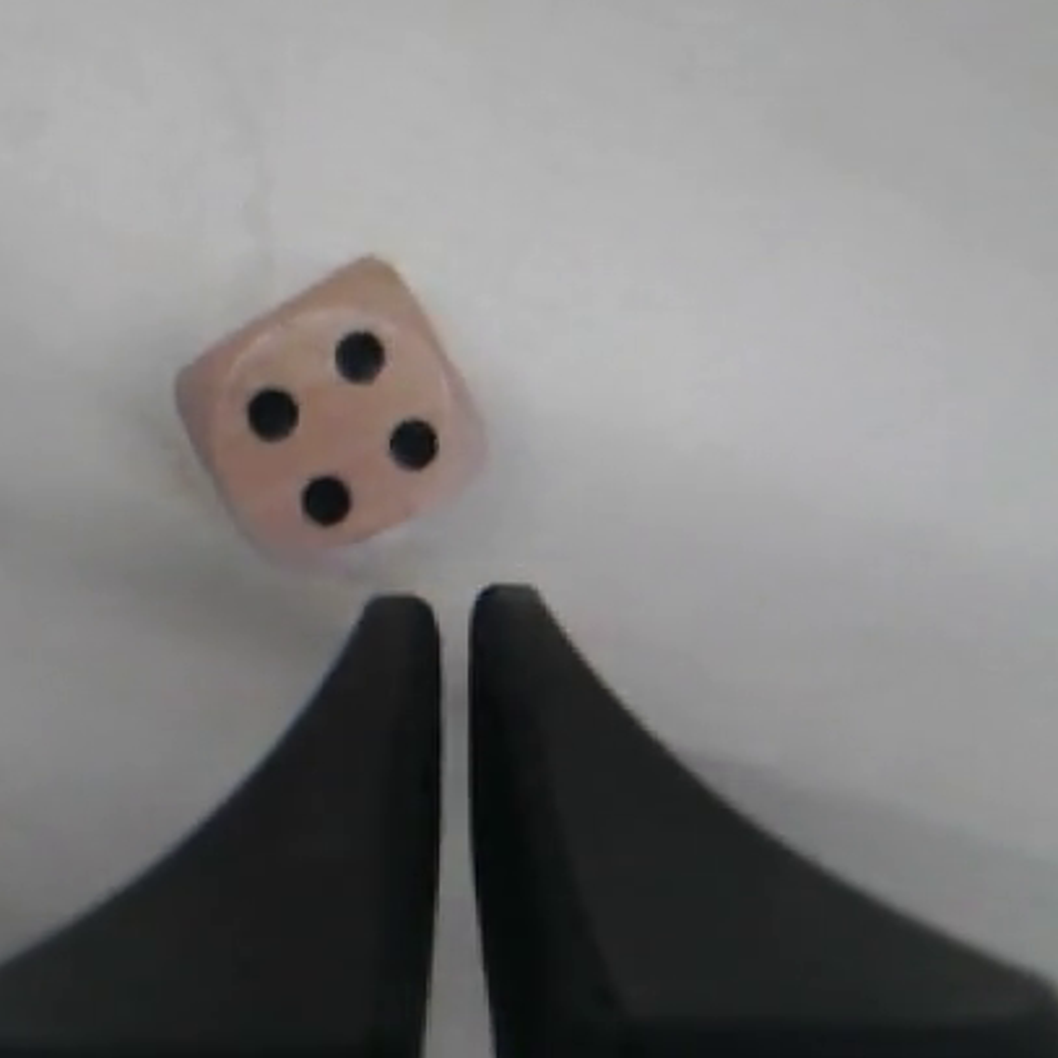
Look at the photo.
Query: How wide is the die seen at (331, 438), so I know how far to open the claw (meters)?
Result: 0.029
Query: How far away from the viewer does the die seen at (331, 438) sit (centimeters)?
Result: 14.0
